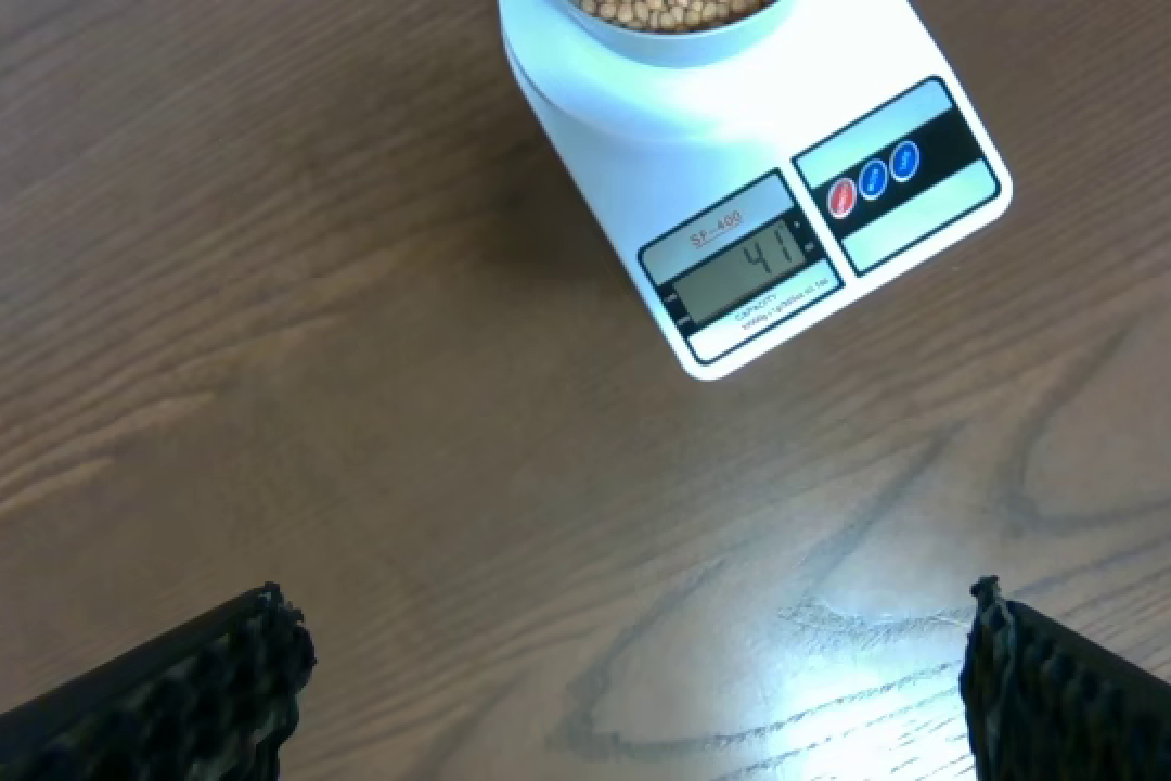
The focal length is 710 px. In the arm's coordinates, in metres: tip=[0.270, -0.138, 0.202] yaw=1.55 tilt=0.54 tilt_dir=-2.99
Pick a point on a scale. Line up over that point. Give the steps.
Scale: at (773, 142)
Where the gripper would land: (684, 507)
Offset right in the image: about 0.035 m
Offset up in the image: about 0.148 m
Image right, in the arm's axes = (cos(yaw), sin(yaw)) = (cos(1.55), sin(1.55)) = (0.021, 1.000)
Image up, in the arm's axes = (-sin(yaw), cos(yaw)) = (-1.000, 0.021)
Move = offset right * image right + offset up * image up = 0.035 * (0.021, 1.000) + 0.148 * (-1.000, 0.021) = (-0.147, 0.038) m
New position = tip + move = (0.270, -0.138) + (-0.147, 0.038) = (0.123, -0.100) m
Length of the move = sqrt((-0.147)^2 + 0.038^2) = 0.152 m
Lined up to begin with (within 0.02 m)? 0.152 >= 0.02, so no
